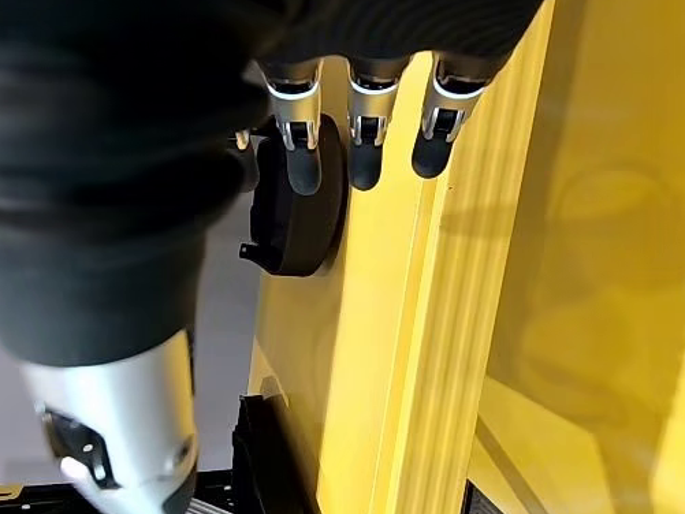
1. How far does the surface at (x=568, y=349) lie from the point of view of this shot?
Somewhere near 51.9 centimetres.
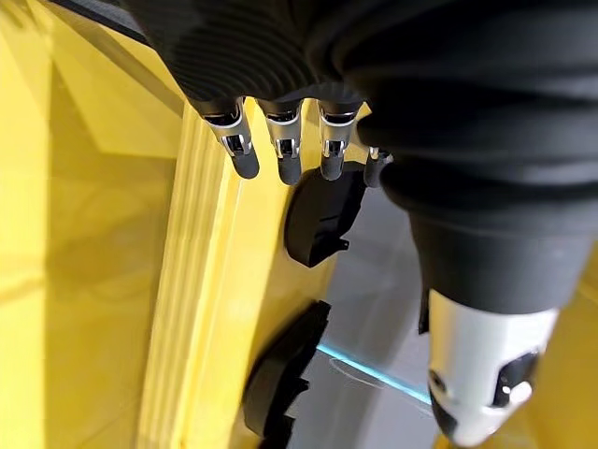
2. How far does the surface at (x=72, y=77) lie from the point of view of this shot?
Somewhere near 36.9 centimetres.
